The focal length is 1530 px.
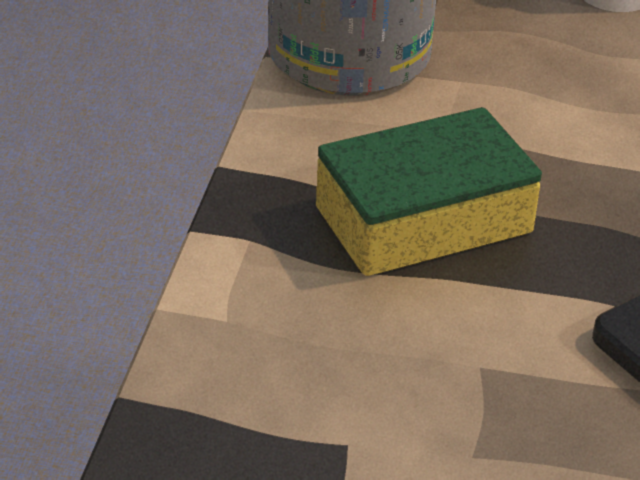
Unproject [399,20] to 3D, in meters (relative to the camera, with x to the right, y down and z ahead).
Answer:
(0.040, -0.111, 0.775)

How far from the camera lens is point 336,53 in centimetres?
78.1

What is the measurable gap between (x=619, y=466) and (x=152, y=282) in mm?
1240

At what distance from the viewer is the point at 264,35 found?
2.230 meters

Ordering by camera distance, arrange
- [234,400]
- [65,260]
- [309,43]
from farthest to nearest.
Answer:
[65,260], [309,43], [234,400]

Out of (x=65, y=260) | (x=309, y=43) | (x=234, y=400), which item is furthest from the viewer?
(x=65, y=260)

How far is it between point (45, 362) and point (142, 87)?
549 mm

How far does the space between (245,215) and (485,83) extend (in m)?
0.170

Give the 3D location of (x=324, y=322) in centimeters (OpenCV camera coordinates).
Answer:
(0.2, 3.6, 66.9)

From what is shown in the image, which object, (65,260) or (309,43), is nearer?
(309,43)

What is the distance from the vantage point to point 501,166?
0.698 metres

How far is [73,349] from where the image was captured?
1716mm

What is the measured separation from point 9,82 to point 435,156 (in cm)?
150.8

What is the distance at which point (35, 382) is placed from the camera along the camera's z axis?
1674 millimetres

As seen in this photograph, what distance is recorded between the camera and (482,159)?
70.2cm

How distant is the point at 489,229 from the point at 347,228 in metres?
0.066

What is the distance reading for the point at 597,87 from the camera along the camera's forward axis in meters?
0.816

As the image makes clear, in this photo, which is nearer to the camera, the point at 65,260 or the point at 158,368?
the point at 158,368

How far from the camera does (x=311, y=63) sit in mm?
790

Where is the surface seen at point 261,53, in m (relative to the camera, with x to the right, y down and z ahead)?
(-0.084, -0.268, 2.193)

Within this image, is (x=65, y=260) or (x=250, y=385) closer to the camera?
(x=250, y=385)

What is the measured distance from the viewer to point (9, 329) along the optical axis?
173.8cm

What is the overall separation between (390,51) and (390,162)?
0.346 ft
